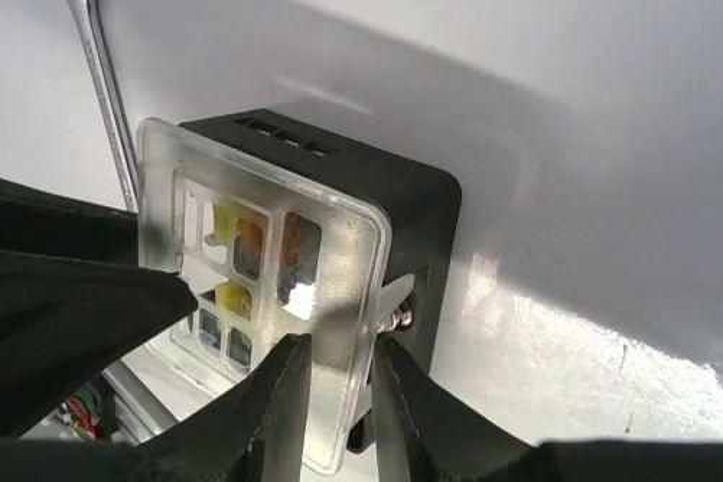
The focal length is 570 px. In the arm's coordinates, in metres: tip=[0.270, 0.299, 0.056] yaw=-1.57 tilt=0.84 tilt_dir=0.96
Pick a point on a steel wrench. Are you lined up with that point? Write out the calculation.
Steel wrench: pixel (84, 5)
Spot straight below the gripper: (334, 345)
Offset right in the image ≈ -0.181 m
Offset up in the image ≈ 0.085 m
Image right, in the arm's axes = (cos(yaw), sin(yaw)) = (cos(-1.57), sin(-1.57)) = (0.001, -1.000)
Image up, in the arm's axes = (-sin(yaw), cos(yaw)) = (1.000, 0.001)
Move = offset right · image right + offset up · image up = -0.181 · (0.001, -1.000) + 0.085 · (1.000, 0.001) = (0.085, 0.181) m
Goal = tip + move = (0.270, 0.299) + (0.085, 0.181) = (0.355, 0.480) m
Length of the move = √(0.085² + 0.181²) = 0.200 m
Lined up (within 0.02 m)? 0.200 ≥ 0.02, so no
